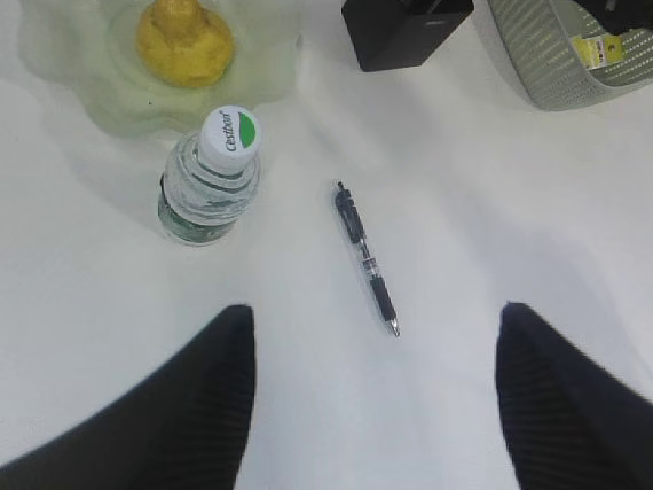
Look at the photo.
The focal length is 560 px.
Tell me if the yellow pear at (185, 43) is further right than the fingers. Answer: No
Say whether the arm needs to shift left or right to align with the black pen holder at (393, 37). Answer: It's right for the black pen holder at (393, 37).
distance gripper fingertips→the bottle at (210, 179)? Roughly is fine. Answer: I estimate 235 mm.
For pointing straight at the yellow pear at (185, 43), is the needed shift up or down in the camera frame? Answer: Up, toward the yellow pear at (185, 43).
What forward distance along the tool axis separates the fingertips from the yellow pear at (185, 43)? Roughly is fine. Answer: About 349 mm, forward only.
